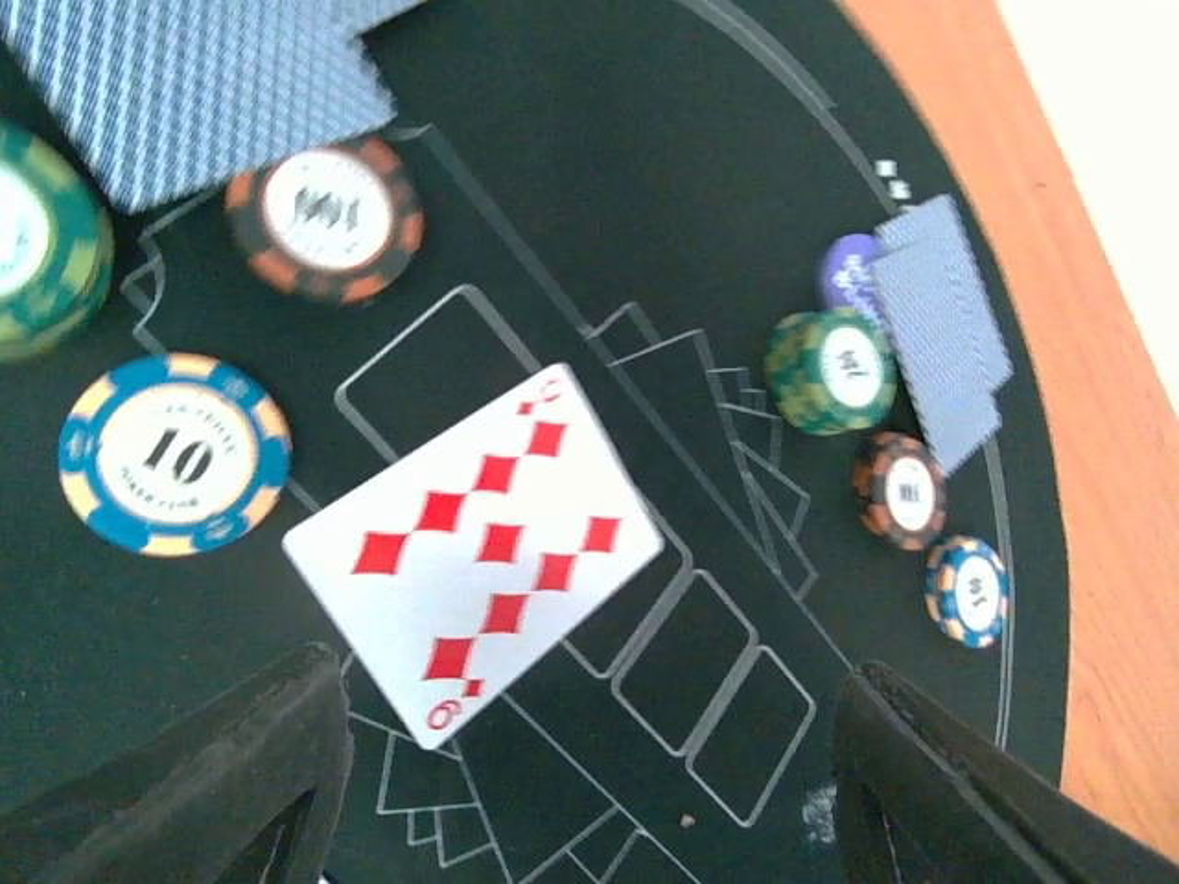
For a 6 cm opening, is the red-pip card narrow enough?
no
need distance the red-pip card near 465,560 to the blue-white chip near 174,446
6.9 cm
